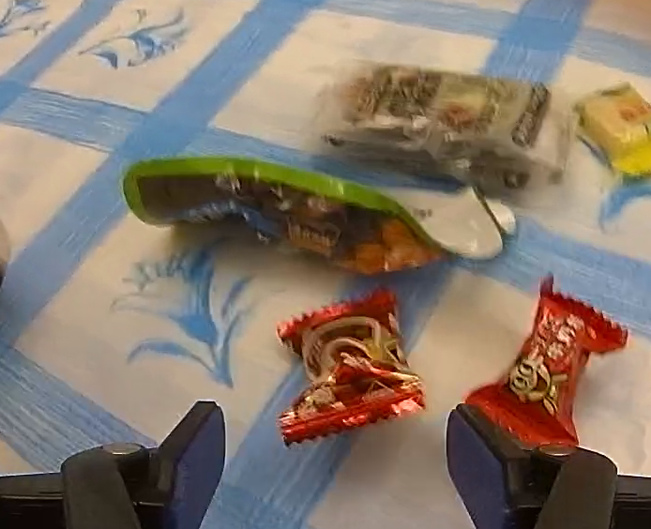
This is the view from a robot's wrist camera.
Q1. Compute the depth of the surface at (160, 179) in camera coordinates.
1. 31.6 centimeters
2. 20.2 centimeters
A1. 2. 20.2 centimeters

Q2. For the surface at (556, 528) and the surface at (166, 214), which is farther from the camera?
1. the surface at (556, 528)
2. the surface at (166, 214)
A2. 2. the surface at (166, 214)

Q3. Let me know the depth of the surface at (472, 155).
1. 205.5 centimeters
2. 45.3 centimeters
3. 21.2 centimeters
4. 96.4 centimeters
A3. 3. 21.2 centimeters

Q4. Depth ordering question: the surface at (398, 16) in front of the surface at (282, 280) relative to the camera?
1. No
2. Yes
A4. 1. No

